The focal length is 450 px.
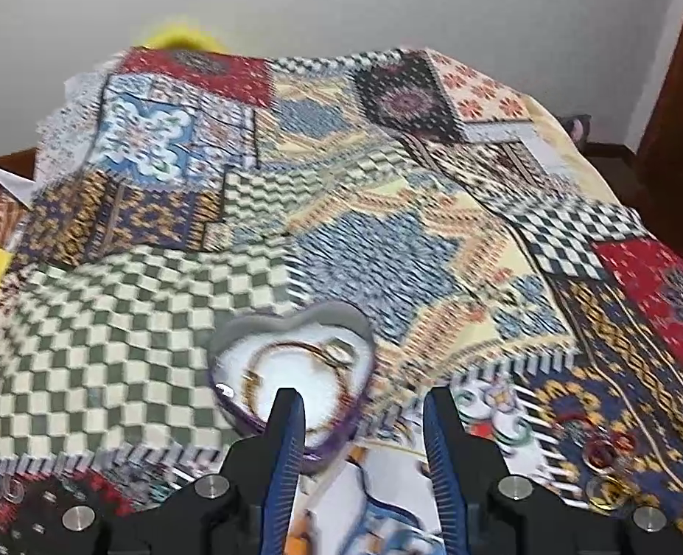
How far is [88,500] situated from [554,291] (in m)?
0.331

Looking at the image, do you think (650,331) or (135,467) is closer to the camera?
(135,467)

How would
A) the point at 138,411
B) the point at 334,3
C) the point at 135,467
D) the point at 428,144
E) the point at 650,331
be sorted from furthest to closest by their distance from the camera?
the point at 334,3 > the point at 428,144 > the point at 650,331 > the point at 138,411 > the point at 135,467

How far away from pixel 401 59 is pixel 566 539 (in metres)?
0.827

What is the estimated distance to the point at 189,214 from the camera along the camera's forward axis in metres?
0.429

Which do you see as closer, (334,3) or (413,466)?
(413,466)

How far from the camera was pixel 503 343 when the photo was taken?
0.257 meters

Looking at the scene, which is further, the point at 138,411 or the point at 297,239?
the point at 297,239

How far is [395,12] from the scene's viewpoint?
1.307m

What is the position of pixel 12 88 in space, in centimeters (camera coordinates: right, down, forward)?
(-105.6, -60.2, 106.9)

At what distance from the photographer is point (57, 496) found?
0.684ft

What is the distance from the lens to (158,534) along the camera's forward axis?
6.3cm

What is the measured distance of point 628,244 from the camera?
1.239 feet

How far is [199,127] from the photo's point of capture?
1.704 feet

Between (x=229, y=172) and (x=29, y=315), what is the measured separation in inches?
11.31

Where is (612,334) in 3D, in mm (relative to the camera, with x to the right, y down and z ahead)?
(194, 41, 281)

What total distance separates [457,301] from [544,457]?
128 mm

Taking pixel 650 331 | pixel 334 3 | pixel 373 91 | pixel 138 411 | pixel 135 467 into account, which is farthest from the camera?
pixel 334 3

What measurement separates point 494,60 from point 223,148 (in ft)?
4.568

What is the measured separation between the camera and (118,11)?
1057mm

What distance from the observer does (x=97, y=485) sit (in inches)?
8.37

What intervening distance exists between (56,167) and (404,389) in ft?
1.589

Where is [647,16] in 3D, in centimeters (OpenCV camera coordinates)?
(136.1, -120.2, 144.7)
